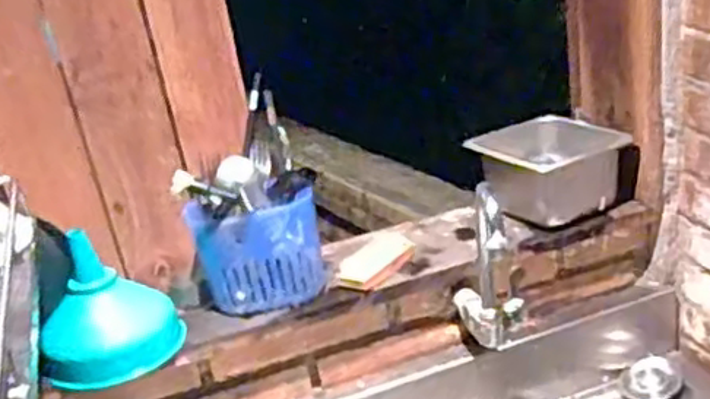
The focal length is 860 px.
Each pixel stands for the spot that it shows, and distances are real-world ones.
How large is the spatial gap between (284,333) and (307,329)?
2.7 centimetres

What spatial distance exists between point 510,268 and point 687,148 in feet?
0.874

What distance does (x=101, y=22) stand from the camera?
939mm

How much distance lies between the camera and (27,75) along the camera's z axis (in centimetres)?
93.7

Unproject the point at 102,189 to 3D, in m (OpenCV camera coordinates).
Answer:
(-0.271, -0.008, 1.002)

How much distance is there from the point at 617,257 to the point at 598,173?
0.129m

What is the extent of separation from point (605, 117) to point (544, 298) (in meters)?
0.255

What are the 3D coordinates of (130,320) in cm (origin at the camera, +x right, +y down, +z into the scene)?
(-23.1, 12.9, 94.3)

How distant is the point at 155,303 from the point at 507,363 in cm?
42.3

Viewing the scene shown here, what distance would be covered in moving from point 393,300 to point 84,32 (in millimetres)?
432

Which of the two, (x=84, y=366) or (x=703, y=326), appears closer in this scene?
(x=84, y=366)

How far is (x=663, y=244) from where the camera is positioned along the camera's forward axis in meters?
1.090

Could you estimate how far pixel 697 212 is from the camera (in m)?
1.024

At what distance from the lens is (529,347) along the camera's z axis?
3.460 ft

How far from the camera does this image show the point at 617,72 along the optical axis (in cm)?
107.0

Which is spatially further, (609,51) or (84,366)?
(609,51)

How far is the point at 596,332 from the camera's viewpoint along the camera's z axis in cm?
107.1

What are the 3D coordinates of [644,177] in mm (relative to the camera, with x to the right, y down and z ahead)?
(366, -29, 1052)

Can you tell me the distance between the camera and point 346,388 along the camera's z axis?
104.0 centimetres

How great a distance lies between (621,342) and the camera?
1.124m
